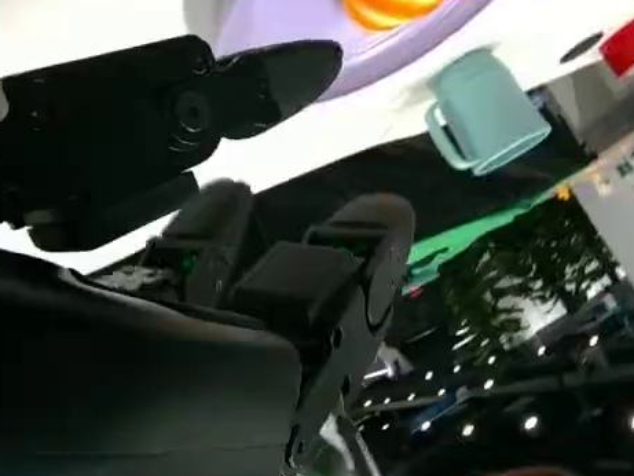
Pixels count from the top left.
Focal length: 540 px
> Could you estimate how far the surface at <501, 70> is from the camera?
roughly 483 millimetres
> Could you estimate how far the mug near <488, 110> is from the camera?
roughly 474 millimetres
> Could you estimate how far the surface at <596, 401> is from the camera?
roughly 4723 millimetres
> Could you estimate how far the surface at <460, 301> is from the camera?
roughly 4463 millimetres
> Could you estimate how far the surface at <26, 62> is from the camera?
roughly 235 millimetres
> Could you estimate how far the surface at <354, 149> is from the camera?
roughly 593 millimetres
